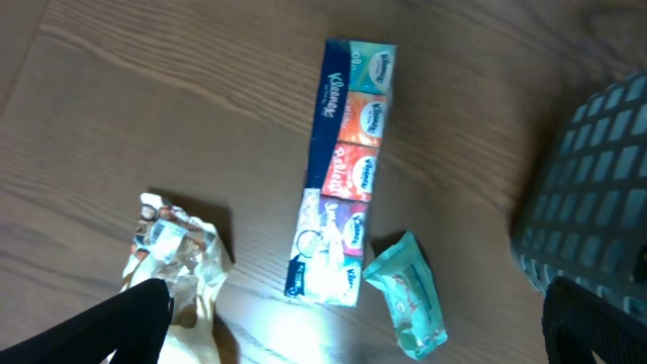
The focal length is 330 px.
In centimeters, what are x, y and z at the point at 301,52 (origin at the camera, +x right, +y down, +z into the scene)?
(-2.8, -15.6, 39.2)

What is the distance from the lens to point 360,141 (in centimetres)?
32.8

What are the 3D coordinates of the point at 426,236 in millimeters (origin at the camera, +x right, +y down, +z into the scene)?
(117, 62, 383)

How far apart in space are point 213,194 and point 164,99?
5.11 inches

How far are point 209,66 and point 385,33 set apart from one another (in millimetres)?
215

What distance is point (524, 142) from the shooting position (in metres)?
0.384

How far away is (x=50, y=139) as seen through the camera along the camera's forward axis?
0.393 metres

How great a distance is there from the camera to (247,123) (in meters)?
0.390

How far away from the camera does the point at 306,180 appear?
1.085 ft

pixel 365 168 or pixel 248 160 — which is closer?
pixel 365 168

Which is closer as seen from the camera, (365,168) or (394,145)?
(365,168)

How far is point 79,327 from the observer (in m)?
0.067

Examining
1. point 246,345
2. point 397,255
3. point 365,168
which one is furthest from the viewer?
point 246,345

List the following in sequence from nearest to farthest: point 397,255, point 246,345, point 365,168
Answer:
point 365,168 → point 397,255 → point 246,345

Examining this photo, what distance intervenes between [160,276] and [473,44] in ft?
1.467

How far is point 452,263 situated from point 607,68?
29.6cm

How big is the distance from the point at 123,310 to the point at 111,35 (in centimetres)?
43.7

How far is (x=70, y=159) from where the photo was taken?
0.392 meters

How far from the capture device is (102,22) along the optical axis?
0.397m

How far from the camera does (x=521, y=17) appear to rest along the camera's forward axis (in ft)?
1.278

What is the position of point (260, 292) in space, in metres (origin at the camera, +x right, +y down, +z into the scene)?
(-0.076, 0.129, 0.384)

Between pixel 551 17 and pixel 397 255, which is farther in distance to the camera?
pixel 551 17

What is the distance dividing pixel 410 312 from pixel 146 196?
12.61 inches
